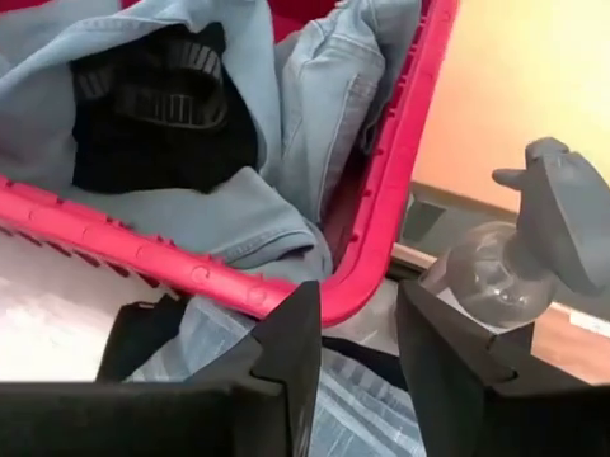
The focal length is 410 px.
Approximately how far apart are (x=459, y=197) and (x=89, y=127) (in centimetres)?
42.4

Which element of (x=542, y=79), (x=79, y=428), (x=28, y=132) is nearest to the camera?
(x=79, y=428)

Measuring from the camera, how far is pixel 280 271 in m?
0.306

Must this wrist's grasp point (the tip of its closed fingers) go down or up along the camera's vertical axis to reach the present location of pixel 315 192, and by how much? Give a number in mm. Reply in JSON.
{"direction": "up", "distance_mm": 53}

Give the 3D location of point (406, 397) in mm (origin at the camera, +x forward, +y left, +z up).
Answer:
(318, -79, -133)

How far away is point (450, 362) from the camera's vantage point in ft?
0.227

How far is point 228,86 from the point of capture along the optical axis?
15.34 inches

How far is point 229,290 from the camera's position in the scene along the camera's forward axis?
0.734 ft

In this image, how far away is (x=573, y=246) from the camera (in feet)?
0.641

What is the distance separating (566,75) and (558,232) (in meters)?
0.505

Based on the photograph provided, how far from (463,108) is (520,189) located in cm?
36.2

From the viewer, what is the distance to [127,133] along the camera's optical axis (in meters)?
0.430

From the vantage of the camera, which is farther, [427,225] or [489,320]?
[427,225]

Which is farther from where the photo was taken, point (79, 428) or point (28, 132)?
point (28, 132)

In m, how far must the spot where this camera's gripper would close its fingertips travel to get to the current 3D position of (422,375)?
0.029

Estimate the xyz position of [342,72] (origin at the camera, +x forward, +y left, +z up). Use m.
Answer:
(0.352, -0.032, 0.133)

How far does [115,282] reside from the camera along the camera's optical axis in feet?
1.420

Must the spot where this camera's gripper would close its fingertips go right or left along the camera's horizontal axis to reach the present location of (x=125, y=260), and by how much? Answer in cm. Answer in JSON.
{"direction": "left", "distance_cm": 11.1}

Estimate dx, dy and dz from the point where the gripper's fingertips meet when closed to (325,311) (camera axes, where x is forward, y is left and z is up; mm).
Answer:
(110, 3, -25)

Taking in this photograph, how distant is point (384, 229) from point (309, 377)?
0.553ft

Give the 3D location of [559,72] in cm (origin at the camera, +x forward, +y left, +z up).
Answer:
(58.1, -36.8, 22.5)

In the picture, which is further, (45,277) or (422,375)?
(45,277)

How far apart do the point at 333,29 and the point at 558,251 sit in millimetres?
255

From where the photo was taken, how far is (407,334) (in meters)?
0.094

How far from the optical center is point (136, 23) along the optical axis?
1.051 ft

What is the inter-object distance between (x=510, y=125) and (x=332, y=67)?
1.037 feet

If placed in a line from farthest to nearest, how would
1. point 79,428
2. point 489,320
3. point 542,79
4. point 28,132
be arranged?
point 542,79, point 28,132, point 489,320, point 79,428
